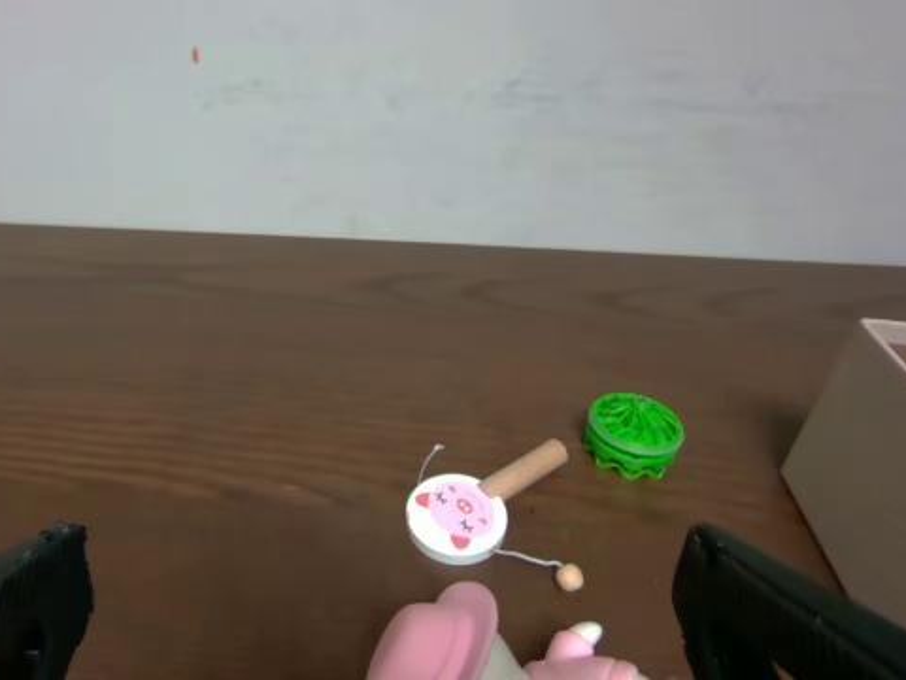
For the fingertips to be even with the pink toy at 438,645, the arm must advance 0.066 m.
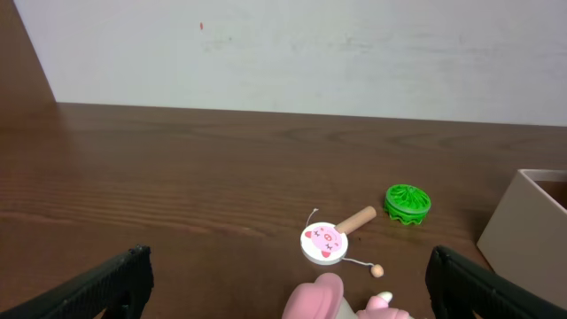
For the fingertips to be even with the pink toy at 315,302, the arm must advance 0.066 m.
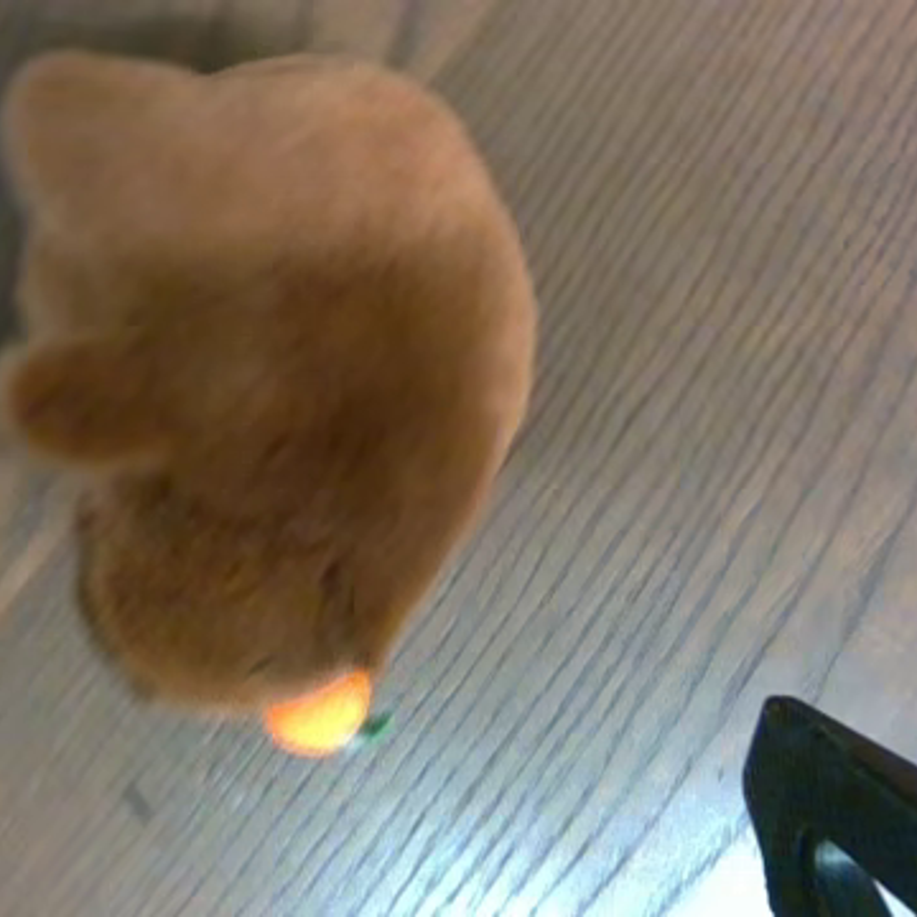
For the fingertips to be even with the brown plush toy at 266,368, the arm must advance 0.044 m.
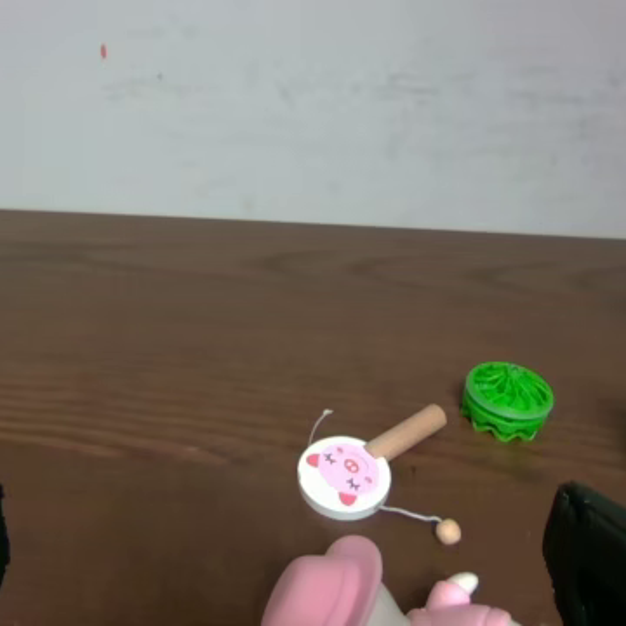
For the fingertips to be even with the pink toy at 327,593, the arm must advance 0.066 m.
